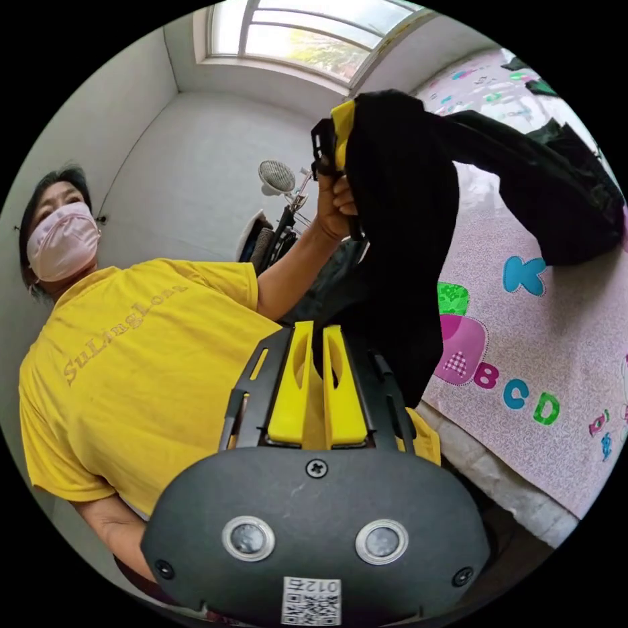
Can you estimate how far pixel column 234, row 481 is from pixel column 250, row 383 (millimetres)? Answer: 42 mm
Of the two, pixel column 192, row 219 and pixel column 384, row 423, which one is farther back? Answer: Pixel column 192, row 219
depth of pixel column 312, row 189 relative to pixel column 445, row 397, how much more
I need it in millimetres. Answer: 1468 mm
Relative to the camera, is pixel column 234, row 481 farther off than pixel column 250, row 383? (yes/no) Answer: No
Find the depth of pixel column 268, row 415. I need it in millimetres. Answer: 62 mm
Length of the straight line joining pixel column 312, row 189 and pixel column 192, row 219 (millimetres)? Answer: 1278 mm
